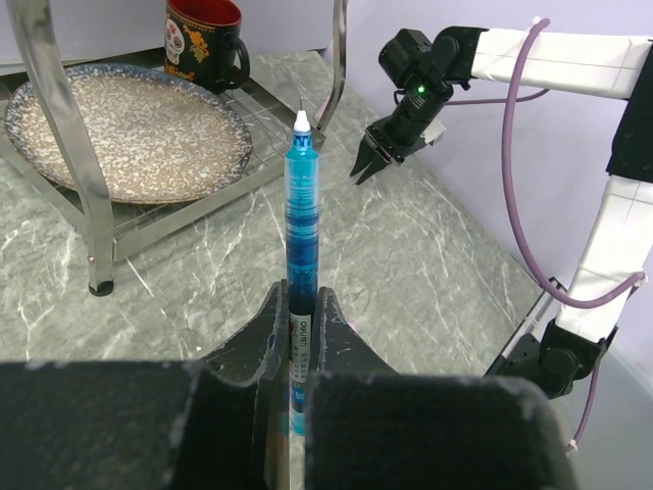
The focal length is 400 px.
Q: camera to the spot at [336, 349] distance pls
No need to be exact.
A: 3 in
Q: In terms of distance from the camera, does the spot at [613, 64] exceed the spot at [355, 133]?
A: No
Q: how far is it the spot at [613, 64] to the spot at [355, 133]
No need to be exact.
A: 18 in
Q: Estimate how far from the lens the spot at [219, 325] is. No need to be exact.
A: 18 in
